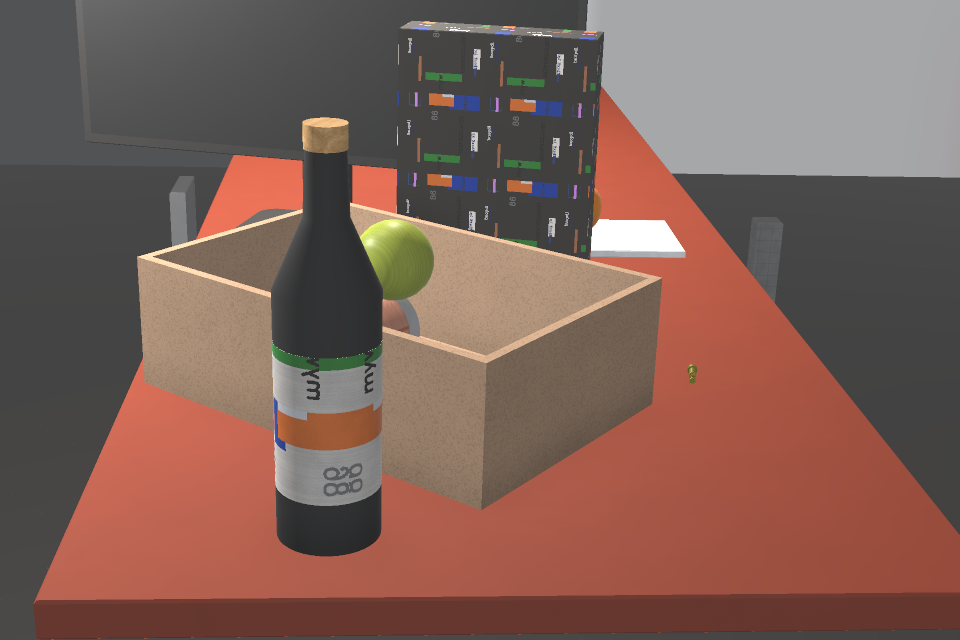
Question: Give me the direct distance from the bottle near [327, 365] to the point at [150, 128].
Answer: Around 0.86 m.

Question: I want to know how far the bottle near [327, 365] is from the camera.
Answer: Around 0.91 m.

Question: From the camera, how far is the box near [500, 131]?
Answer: Around 1.31 m.

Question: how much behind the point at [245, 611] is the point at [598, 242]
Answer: Around 0.55 m.

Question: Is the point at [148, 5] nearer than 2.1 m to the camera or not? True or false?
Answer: True.

